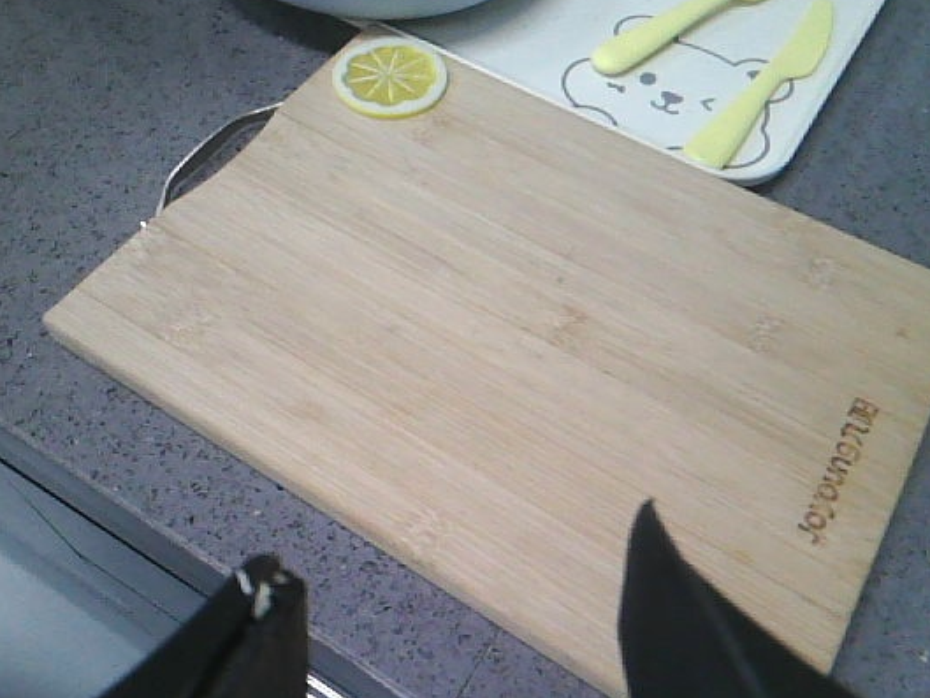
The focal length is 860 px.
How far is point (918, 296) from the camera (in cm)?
38.4
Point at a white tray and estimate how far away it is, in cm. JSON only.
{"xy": [535, 36], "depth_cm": 49.3}
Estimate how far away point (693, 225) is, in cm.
40.3
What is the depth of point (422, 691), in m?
0.306
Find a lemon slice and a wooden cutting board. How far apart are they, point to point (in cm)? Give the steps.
Lemon slice: pixel (385, 78), depth ≈ 44.4 cm
Wooden cutting board: pixel (484, 324), depth ≈ 37.0 cm
Gap across the image ≈ 13.8 cm
Depth gap = 44.4 − 37.0 = 7.4 cm
Total distance = √(gap across the image² + depth gap²) = √(13.8² + 7.4²) = 15.7 cm
